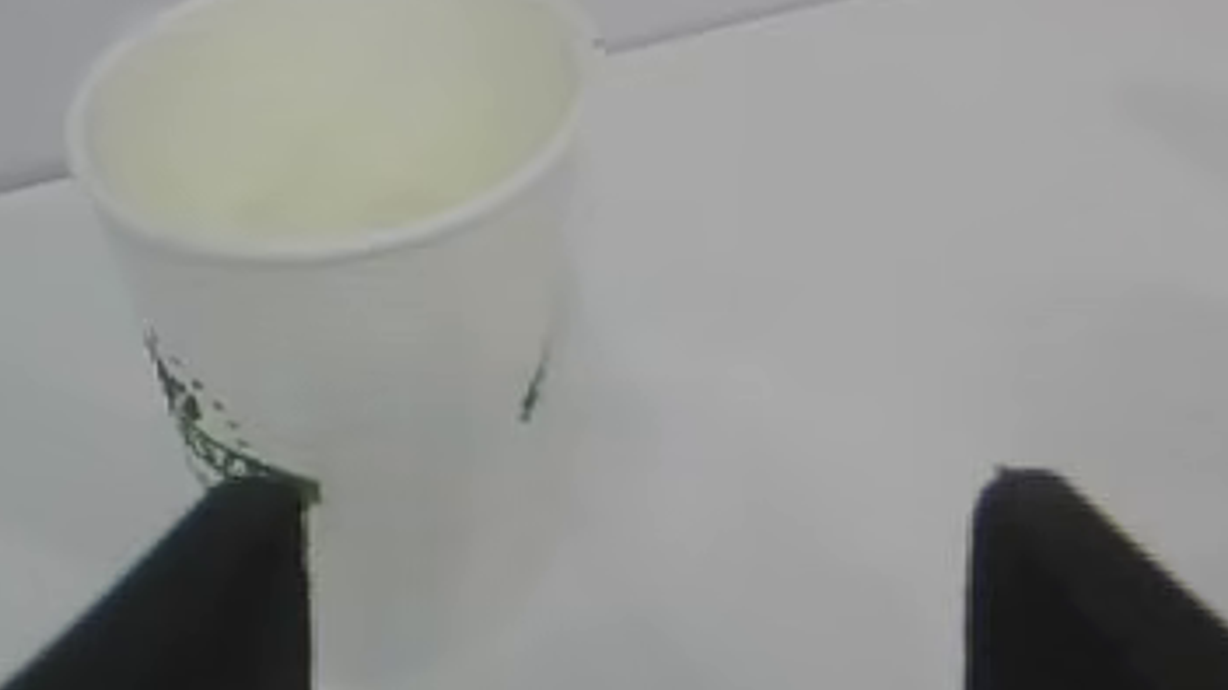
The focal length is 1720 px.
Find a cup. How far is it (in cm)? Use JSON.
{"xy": [320, 155], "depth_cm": 33.4}
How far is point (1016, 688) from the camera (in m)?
0.107
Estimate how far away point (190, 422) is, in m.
0.293
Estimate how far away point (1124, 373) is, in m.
0.405
